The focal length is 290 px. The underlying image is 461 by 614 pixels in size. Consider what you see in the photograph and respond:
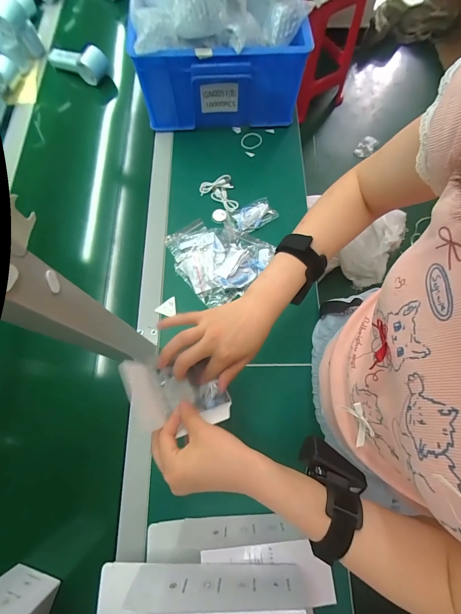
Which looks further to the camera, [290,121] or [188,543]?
[290,121]

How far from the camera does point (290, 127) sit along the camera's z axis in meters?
0.687

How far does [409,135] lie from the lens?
0.904 ft

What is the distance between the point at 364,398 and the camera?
286 millimetres

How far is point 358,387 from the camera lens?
0.288 m

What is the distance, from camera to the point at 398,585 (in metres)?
0.241

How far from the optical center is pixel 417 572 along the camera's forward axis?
0.239 meters

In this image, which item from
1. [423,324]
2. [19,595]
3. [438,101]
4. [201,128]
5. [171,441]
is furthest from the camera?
[201,128]

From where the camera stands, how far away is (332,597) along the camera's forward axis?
354mm

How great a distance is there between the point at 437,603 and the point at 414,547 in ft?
0.113

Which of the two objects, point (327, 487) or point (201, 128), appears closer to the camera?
point (327, 487)

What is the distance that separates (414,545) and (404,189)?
339mm

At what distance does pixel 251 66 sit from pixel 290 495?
2.245ft

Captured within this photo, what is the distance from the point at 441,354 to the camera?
17.6cm

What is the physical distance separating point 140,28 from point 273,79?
25.8cm

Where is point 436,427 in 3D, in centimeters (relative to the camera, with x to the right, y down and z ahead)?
(12.6, 7.3, 17.4)

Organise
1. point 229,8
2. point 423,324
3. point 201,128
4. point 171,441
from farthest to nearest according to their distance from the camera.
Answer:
point 201,128
point 229,8
point 171,441
point 423,324

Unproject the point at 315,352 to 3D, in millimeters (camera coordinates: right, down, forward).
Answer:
(132, 71, 442)

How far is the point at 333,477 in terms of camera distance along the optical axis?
0.976 ft

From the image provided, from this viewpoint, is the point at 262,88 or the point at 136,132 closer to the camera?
the point at 262,88

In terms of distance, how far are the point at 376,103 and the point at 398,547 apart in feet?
7.555

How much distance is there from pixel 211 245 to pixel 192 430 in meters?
0.361

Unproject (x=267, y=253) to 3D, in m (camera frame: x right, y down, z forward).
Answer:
(0.070, -0.103, 0.549)
